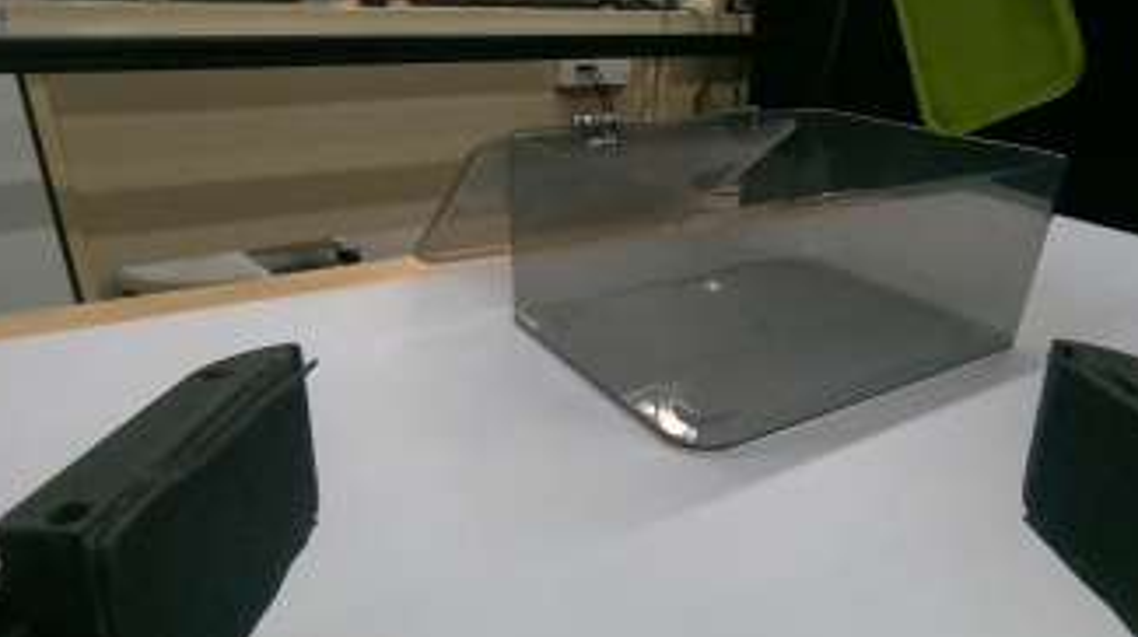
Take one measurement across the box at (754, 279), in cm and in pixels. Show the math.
True span ~ 25.9 cm
Endpoints: (512, 295), (1036, 262)
Span in the image = sqrt((1036 - 512)**2 + (295 - 262)**2) = 525 px
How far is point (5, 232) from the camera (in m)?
1.188
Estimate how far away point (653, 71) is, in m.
1.742
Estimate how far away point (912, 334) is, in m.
0.337
